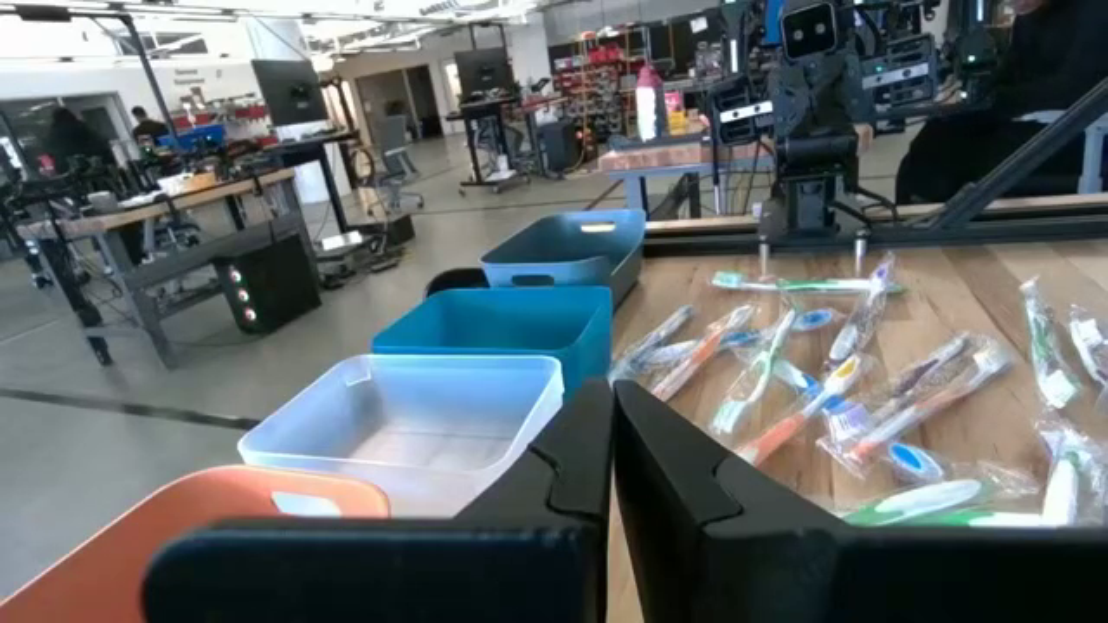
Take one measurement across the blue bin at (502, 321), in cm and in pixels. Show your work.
True size ≈ 20.3 cm
Edges: (373, 343), (610, 343)
Size in pixels = 610 - 373 = 237 px
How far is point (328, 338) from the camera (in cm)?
313.9
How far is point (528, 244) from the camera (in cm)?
71.5
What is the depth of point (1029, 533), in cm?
3.5
